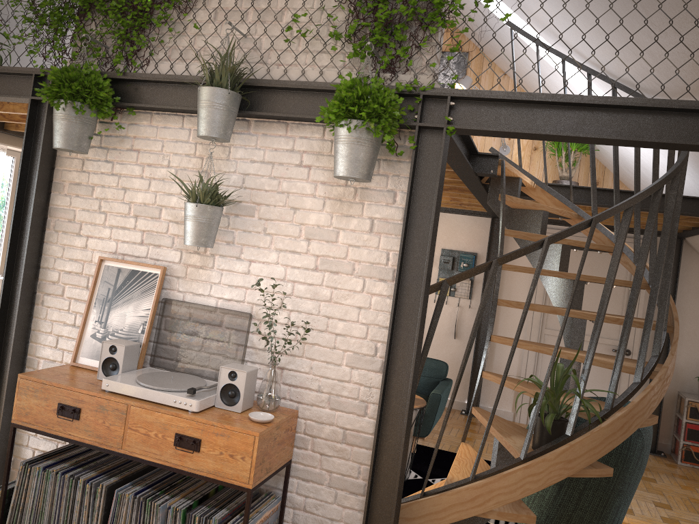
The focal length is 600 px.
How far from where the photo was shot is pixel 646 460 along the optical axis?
386 cm

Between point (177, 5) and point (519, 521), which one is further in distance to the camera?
point (177, 5)

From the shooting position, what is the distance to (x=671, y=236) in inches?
131

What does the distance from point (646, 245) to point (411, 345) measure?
4.37ft

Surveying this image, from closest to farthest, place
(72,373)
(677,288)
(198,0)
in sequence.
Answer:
(72,373), (198,0), (677,288)

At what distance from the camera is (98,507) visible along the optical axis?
2699mm

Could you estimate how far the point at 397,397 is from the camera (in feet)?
8.96

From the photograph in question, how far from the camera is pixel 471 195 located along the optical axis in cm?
574

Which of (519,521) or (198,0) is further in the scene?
(198,0)

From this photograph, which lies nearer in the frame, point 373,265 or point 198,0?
point 373,265

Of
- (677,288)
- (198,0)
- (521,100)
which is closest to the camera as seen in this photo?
(521,100)

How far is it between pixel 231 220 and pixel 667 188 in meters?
2.67

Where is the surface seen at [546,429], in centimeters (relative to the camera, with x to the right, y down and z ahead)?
(97, 95, 298)

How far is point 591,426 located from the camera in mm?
2888

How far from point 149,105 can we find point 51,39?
835 millimetres

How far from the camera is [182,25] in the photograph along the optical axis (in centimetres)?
323

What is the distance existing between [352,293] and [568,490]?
2129 millimetres

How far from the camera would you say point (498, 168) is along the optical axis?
13.6ft

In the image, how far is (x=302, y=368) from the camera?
292cm

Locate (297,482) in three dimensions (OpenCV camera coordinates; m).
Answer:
(-0.25, 1.18, 2.89)

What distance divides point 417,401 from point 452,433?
1.64 metres

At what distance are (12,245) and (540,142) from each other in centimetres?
574

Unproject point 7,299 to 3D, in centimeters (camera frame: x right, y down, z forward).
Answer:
(-193, 35, 341)
